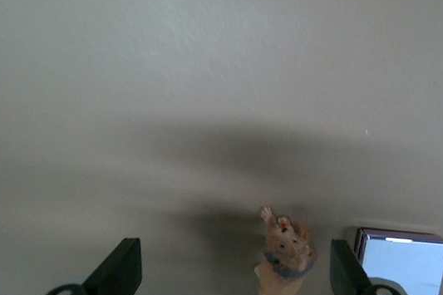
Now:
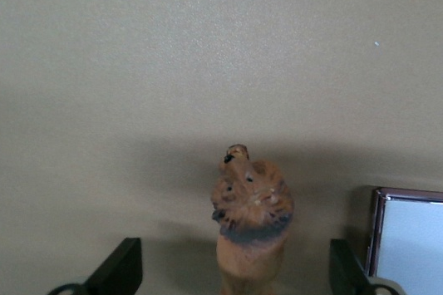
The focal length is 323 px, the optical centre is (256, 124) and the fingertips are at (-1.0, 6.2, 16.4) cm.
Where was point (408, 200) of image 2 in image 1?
[381, 239]
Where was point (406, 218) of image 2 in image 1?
[379, 251]
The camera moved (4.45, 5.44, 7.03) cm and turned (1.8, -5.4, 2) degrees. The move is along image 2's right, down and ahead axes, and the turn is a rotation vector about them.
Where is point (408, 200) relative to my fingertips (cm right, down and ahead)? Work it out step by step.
Match in image 1: (381, 239)
Lens distortion: small
Without the rotation = (381, 239) rotated by (-1.8, 5.4, -2) degrees = (424, 251)
Parallax in y = 251 − 200 = 51 px
Pixels from centre = 251 − 124 = 127 px
Depth = (focal length × move down − pixels from centre × move ahead) / parallax = (323 × 5.44 − 127 × 7.03) / 51 = (1757.12 − 892.81) / 51 = 864.31 / 51 = 16.9 cm
Right of the camera = (x − centre x) × depth / focal length = (408 − 256) × 16.9 / 323 = 8.0 cm
Down from the camera = (y − centre y) × depth / focal length = (200 − 124) × 16.9 / 323 = 4.0 cm
Offset = (right, down, depth) − fingertips = (8.0, 4.0, 16.9) − (-1.0, 6.2, 16.4) = (9.0, -2.2, 0.5) cm
Would closing now pinch that exact spot? no
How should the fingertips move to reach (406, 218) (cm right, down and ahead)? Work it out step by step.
Match in image 1: (379, 251)
Lens distortion: small
Without the rotation = (379, 251) rotated by (-1.8, 5.4, -2) degrees = (422, 263)
Parallax in y = 263 − 218 = 45 px
Pixels from centre = 263 − 124 = 139 px
Depth = (focal length × move down − pixels from centre × move ahead) / parallax = (323 × 5.44 − 139 × 7.03) / 45 = (1757.12 − 977.17) / 45 = 779.95 / 45 = 17.3 cm
Right of the camera = (x − centre x) × depth / focal length = (406 − 256) × 17.3 / 323 = 8.0 cm
Down from the camera = (y − centre y) × depth / focal length = (218 − 124) × 17.3 / 323 = 5.0 cm
Offset = (right, down, depth) − fingertips = (8.0, 5.0, 17.3) − (-1.0, 6.2, 16.4) = (9.0, -1.2, 0.9) cm
Would closing now pinch that exact spot? no
